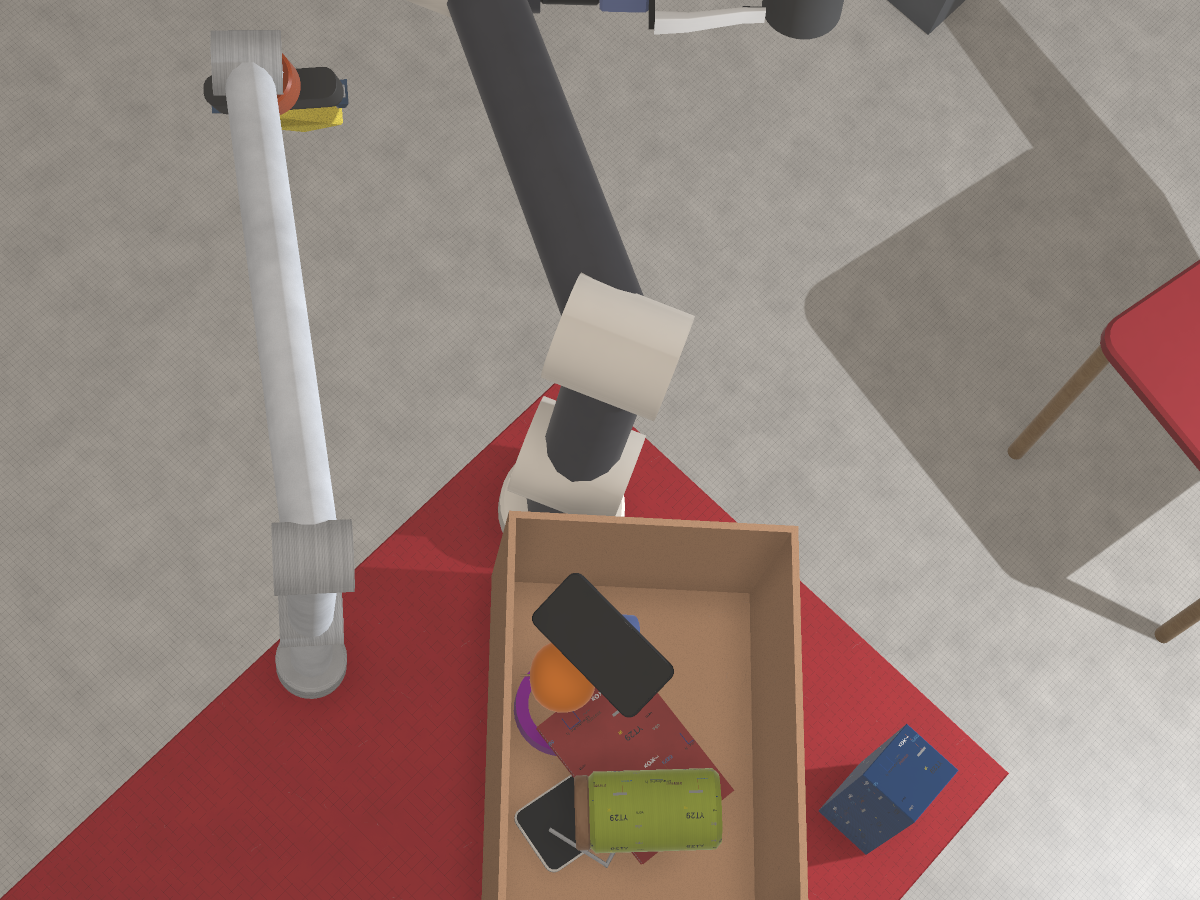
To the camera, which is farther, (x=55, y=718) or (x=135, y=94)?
(x=135, y=94)

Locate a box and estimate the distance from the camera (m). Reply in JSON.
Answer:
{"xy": [888, 790], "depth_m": 2.011}

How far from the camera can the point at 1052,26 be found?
3655 millimetres

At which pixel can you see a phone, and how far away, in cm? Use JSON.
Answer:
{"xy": [602, 645], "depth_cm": 205.7}

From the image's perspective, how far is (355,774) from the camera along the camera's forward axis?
2.14 meters

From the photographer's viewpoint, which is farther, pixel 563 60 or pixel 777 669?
pixel 563 60

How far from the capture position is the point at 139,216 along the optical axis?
328.3cm

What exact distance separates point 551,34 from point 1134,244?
3.561 feet

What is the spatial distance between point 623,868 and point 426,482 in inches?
45.50

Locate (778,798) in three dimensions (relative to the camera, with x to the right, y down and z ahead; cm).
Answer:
(18.3, 35.8, 205.8)

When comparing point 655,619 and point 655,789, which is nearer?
point 655,789

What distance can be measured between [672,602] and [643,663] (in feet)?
0.71

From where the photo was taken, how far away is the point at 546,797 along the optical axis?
2148mm

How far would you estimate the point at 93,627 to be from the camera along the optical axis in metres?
3.03

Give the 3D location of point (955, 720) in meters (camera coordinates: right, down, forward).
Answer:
(0.560, 0.426, 3.157)

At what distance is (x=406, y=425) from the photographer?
3.21m

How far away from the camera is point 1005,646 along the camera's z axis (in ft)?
10.54

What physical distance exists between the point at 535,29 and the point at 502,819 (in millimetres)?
804

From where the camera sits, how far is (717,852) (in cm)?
216.0
